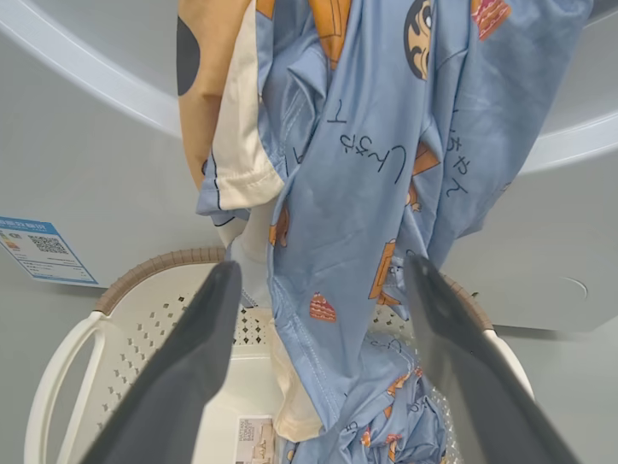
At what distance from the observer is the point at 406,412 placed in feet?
1.102

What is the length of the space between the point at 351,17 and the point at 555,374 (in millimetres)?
488

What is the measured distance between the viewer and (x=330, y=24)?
0.166m

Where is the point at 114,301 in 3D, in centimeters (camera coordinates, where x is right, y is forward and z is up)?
(-13.7, 29.7, -4.9)

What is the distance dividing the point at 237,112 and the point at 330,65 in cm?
4.6

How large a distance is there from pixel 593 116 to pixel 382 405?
0.244 meters

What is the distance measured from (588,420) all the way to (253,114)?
1.664ft

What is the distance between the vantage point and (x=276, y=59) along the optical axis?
18.1cm

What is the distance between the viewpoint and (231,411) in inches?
15.30

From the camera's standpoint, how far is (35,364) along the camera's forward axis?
1.276 feet

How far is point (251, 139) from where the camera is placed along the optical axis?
0.191 metres

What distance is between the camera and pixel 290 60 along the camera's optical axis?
17.7 centimetres

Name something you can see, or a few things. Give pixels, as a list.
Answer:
- blue label (37, 246)
- washing machine (22, 108)
- basket (58, 372)
- blue printed clothes (364, 149)

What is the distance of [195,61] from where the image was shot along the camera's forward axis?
0.191 m

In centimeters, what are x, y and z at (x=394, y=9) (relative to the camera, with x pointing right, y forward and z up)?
(3.4, 16.0, 8.7)
